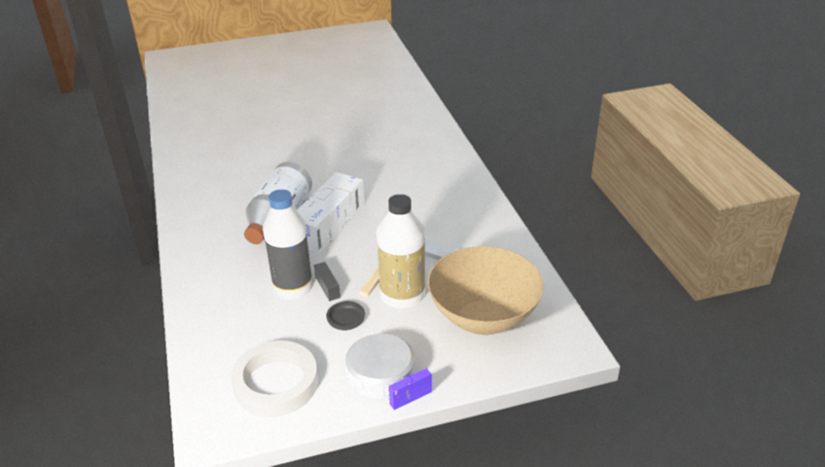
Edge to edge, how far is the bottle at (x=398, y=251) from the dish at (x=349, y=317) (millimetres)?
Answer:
34 mm.
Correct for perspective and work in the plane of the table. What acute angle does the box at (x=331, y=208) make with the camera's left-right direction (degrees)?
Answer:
63°.
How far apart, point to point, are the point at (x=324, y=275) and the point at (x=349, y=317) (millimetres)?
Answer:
75 mm.
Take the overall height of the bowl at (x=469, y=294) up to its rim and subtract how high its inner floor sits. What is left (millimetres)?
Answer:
63 mm.
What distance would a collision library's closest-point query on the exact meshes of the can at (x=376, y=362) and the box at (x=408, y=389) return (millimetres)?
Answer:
4 mm.
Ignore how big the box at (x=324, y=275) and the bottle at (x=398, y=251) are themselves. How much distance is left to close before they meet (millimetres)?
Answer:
55 mm.
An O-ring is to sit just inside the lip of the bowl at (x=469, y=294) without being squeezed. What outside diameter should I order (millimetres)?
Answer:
147 mm.
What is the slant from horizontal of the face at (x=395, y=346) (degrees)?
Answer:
0°.
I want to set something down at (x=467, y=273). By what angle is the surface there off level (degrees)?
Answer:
55°.
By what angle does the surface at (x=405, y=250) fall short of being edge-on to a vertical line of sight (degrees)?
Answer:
0°.
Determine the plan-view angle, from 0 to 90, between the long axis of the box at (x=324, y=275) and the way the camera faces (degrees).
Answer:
24°.
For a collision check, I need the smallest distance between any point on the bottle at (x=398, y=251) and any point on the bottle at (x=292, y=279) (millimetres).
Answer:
97 mm.
